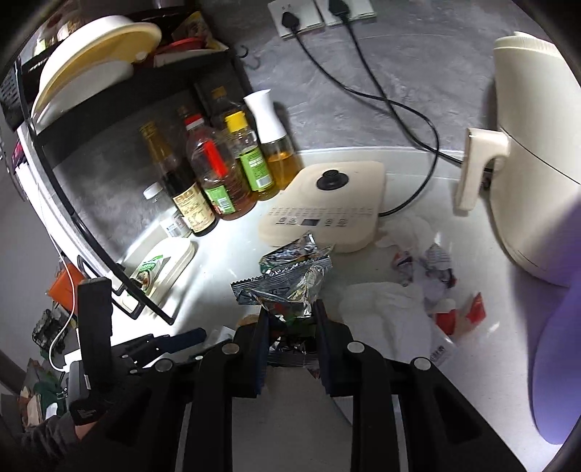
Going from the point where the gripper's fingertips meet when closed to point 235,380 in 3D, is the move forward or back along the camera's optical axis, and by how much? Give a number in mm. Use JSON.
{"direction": "back", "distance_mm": 65}

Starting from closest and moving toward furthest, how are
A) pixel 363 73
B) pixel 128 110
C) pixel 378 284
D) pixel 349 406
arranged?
pixel 349 406 → pixel 378 284 → pixel 363 73 → pixel 128 110

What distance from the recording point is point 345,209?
294 millimetres

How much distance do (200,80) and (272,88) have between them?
200 mm

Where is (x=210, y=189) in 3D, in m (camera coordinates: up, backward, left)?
(0.110, -0.386, 0.148)

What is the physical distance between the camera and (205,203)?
1.348 ft

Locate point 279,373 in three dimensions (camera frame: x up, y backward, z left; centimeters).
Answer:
(-11.9, -19.1, 1.0)

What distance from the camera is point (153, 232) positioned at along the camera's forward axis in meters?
0.427

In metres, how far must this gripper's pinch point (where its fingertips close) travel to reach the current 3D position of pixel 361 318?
0.086

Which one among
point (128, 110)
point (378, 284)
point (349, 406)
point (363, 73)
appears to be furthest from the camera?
point (128, 110)

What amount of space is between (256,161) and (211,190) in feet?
0.326

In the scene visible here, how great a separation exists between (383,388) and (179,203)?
0.417 m

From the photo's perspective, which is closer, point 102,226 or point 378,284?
point 378,284

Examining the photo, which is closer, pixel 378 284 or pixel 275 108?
pixel 378 284

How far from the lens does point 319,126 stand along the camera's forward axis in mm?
394

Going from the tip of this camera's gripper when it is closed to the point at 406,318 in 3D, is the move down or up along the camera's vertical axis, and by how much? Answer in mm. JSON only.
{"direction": "down", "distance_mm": 20}

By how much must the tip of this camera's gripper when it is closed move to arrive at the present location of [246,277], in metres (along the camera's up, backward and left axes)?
(-0.003, -0.173, 0.062)

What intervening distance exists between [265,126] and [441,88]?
1.060 ft

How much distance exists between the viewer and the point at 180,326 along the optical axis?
27.2cm

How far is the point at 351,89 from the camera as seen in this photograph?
0.994 feet

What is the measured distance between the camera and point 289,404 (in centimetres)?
16.5

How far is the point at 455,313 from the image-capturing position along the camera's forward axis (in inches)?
6.32

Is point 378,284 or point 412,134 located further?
point 412,134

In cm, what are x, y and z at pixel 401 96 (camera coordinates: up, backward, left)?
(25.4, -27.3, -18.4)

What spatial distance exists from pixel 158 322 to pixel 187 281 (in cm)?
8.6

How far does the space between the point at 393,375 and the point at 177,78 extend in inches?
23.97

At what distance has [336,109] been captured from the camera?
35.1 cm
